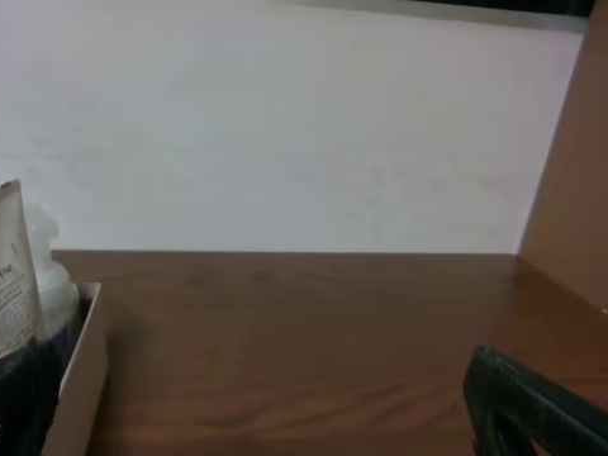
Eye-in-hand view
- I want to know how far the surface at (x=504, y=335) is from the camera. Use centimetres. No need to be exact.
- The surface at (x=504, y=335) sits about 51 centimetres away.
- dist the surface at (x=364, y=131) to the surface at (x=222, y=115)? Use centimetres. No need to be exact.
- 21 centimetres
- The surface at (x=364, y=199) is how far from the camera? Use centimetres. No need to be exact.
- It's about 66 centimetres away.
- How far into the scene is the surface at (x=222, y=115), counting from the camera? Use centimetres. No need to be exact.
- 57 centimetres or so.
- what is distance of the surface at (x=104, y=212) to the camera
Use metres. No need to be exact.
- The camera is 0.58 metres from the surface at (x=104, y=212).
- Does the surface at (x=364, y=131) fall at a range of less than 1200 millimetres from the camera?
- yep
